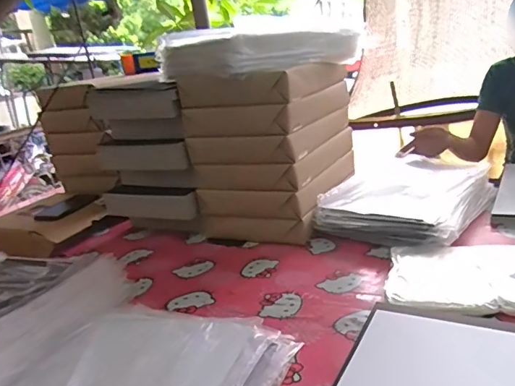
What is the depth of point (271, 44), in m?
1.03
